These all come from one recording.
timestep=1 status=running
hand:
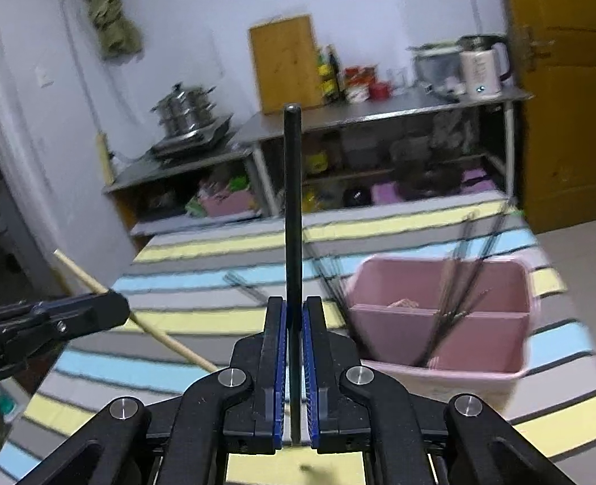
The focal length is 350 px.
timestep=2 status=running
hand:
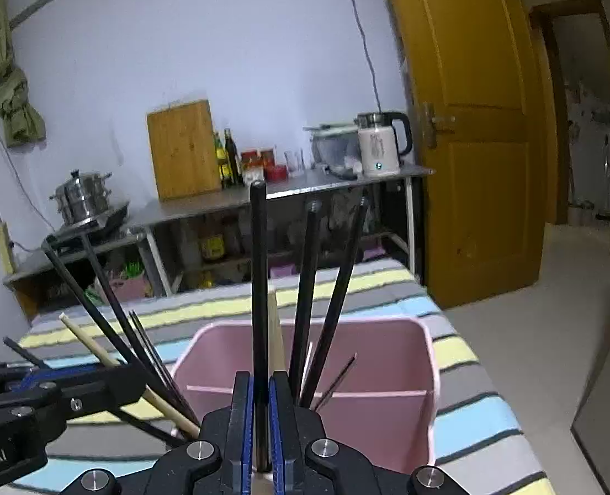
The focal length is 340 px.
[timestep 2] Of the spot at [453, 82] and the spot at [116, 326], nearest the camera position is the spot at [116, 326].
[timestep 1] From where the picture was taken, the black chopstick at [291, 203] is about 4.0 inches away.
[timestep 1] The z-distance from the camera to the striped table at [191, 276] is 23.7 inches.
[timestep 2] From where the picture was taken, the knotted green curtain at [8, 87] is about 40.9 inches away.
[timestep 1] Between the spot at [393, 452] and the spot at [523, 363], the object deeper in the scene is the spot at [523, 363].
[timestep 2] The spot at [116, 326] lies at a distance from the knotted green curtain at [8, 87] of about 60.5 inches.
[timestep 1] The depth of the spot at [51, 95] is 42.3 inches.
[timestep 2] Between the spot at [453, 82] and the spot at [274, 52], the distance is 31.8 inches.
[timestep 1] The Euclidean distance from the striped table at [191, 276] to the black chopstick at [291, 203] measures 21.2 inches.
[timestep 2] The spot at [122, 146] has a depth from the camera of 56.4 inches.
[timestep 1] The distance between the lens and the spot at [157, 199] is 61.5 inches.
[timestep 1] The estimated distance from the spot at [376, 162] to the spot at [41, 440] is 61.7 inches.
